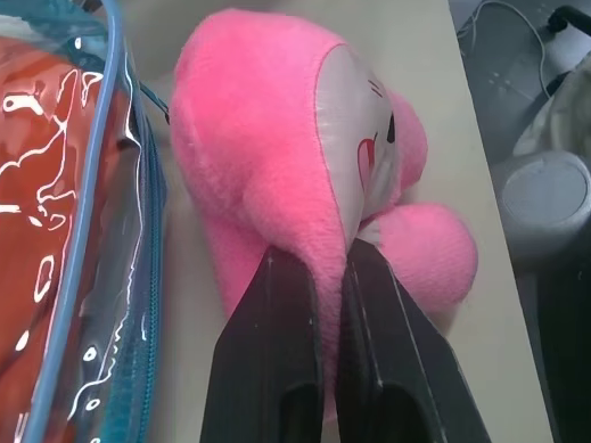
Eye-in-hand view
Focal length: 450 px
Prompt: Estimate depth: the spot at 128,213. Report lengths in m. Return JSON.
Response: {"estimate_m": 0.132}

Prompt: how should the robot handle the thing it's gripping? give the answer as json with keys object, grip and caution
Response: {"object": "pink plush toy", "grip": "pinch a soft fold firmly enough that it doesn't slip", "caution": "it's soft and squishes easily, so lift slowly and avoid tugging hard on the seams"}

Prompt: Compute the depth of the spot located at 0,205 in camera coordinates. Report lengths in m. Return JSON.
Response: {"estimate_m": 0.120}

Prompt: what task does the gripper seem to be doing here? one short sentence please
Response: it seems to be picking up a pink stuffed toy from a pale table, maybe to put it in the clear bag beside it.

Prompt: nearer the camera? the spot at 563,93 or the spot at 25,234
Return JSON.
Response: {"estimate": "spot at 25,234"}

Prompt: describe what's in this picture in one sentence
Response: a black gripper is pinching part of a pink plush toy with a pale face on a light-coloured table, next to a clear plastic bag with blue trim and something orange-red showing through it.

